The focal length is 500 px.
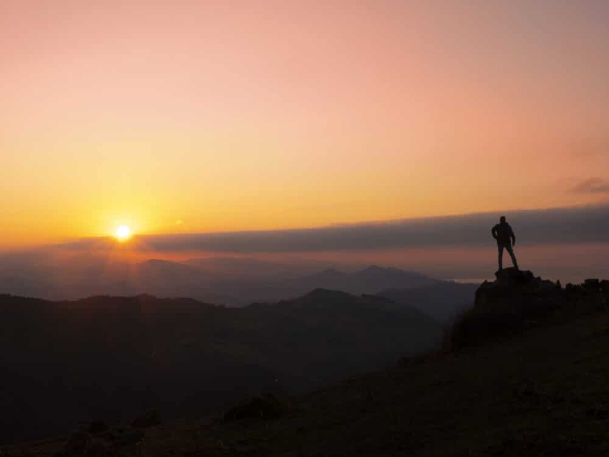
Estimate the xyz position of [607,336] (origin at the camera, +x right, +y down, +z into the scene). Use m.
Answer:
(7.98, 2.85, 13.21)

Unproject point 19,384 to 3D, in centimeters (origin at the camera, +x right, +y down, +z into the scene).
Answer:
(-2739, 1500, 4846)

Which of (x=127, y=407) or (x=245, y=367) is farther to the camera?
(x=245, y=367)

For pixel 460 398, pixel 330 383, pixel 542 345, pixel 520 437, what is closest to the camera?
pixel 520 437

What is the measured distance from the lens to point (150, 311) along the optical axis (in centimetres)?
7212

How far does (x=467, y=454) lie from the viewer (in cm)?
680

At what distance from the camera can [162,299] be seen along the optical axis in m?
77.8

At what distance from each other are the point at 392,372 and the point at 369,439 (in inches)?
345

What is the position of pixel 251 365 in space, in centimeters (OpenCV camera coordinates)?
(-646, 1680, 6187)

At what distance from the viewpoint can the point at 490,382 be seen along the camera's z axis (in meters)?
11.4

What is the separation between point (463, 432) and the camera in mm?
8204

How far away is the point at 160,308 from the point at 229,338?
1212 centimetres

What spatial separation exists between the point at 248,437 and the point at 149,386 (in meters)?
46.4

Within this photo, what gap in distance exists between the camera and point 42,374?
51453 mm

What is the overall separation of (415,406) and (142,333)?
197 feet

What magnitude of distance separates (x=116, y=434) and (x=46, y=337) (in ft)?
172

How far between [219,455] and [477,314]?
40.7ft

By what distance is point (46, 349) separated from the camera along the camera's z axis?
56.5 m

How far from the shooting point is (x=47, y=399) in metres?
47.8

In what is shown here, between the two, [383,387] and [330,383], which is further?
[330,383]

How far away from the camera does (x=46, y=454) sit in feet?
39.9

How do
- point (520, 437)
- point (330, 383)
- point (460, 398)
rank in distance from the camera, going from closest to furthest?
point (520, 437) → point (460, 398) → point (330, 383)
